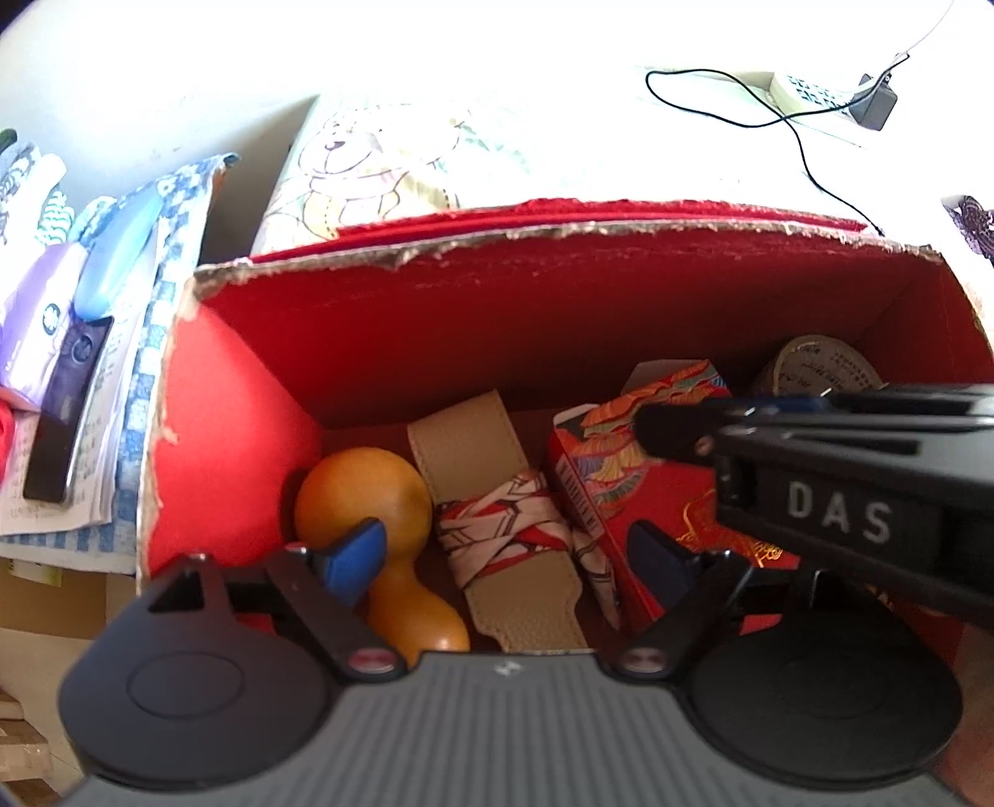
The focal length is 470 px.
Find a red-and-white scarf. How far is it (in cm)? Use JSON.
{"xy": [503, 528], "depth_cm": 17.2}
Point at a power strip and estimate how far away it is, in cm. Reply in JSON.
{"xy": [807, 93], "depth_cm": 37.1}
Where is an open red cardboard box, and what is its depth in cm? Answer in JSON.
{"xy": [236, 434], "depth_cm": 13.4}
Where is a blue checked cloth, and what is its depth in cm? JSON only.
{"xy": [152, 339], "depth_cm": 27.3}
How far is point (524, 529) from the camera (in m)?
0.174
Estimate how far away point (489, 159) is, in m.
0.323
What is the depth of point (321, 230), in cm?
29.2
